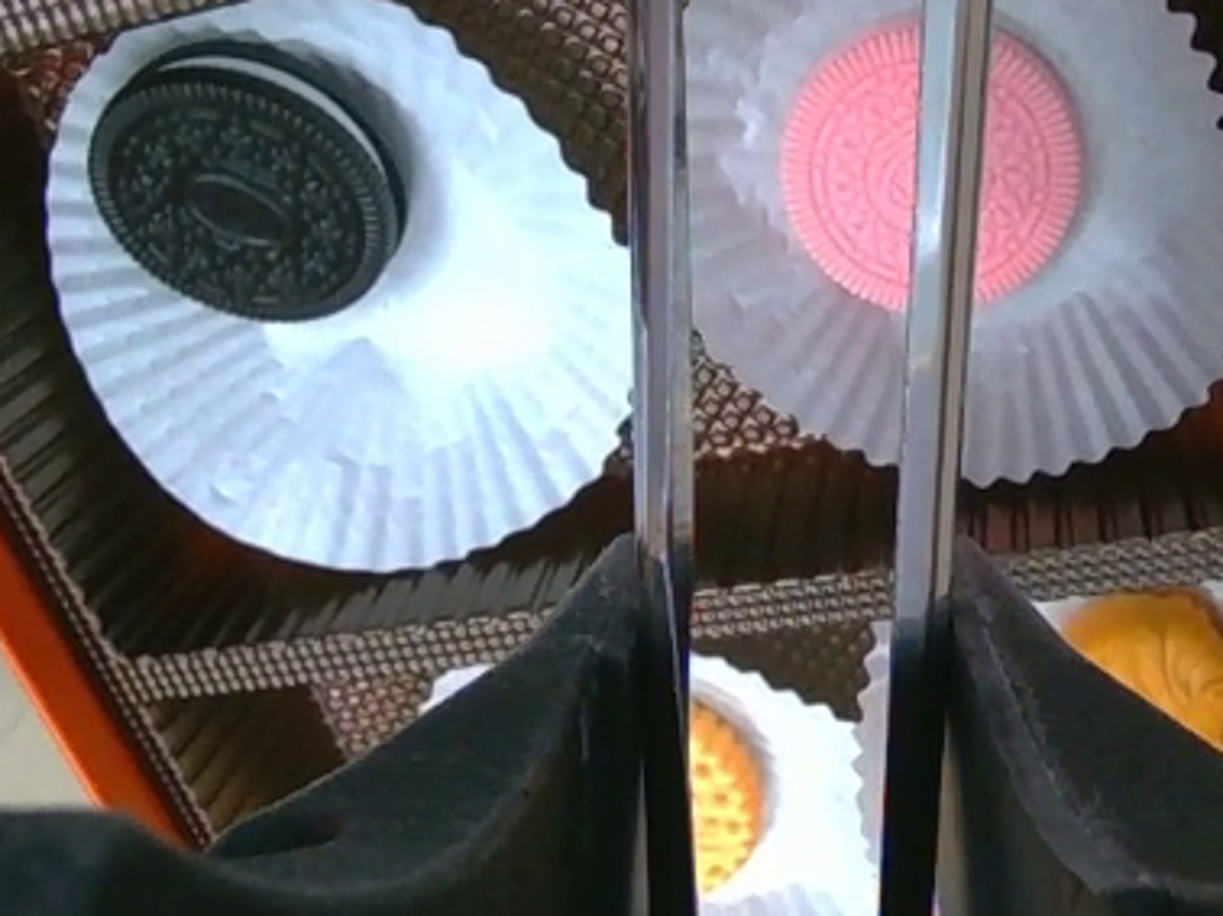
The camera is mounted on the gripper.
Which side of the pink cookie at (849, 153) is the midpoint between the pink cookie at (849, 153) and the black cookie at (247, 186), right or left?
Left
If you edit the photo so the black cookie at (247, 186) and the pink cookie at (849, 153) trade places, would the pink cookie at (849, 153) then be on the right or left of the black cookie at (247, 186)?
Left
